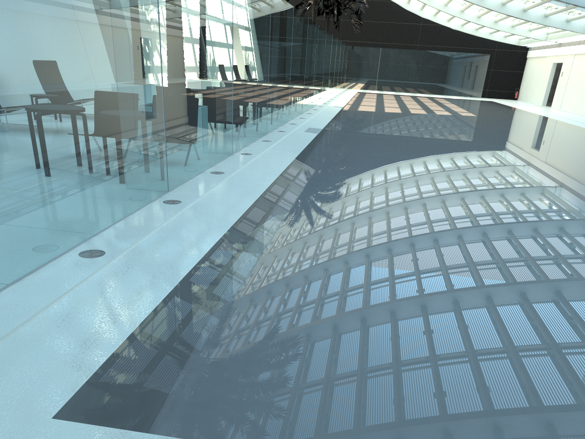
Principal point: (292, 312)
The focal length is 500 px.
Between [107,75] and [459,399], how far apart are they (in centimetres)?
378

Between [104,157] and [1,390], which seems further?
[104,157]

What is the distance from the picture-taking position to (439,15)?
3250 cm

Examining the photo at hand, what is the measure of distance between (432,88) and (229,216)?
33.4 m

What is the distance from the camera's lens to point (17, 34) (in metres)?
3.09

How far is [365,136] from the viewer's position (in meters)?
11.8

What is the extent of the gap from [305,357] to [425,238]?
8.71ft

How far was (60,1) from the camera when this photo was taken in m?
3.46

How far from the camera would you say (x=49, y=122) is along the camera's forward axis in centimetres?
350

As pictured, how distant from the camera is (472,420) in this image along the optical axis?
2.37 meters

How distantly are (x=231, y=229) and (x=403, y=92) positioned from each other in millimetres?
33546

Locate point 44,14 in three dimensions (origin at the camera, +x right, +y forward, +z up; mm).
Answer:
(-1650, 3319, 1982)

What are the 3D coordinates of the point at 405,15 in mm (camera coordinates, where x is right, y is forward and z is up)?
(7526, 33225, 19807)

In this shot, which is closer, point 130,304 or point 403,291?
point 130,304

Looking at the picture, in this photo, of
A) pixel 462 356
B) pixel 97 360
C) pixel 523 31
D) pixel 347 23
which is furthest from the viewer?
pixel 347 23

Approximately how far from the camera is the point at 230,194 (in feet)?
19.7

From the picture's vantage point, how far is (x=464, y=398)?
253 centimetres

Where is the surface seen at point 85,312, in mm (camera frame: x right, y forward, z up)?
(-1282, 3084, -1)

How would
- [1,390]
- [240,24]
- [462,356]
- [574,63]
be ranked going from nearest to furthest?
[1,390] → [462,356] → [240,24] → [574,63]

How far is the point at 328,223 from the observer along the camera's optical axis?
5.19m

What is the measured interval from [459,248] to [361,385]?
8.56ft

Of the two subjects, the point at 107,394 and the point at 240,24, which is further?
the point at 240,24

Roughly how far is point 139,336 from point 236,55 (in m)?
6.48
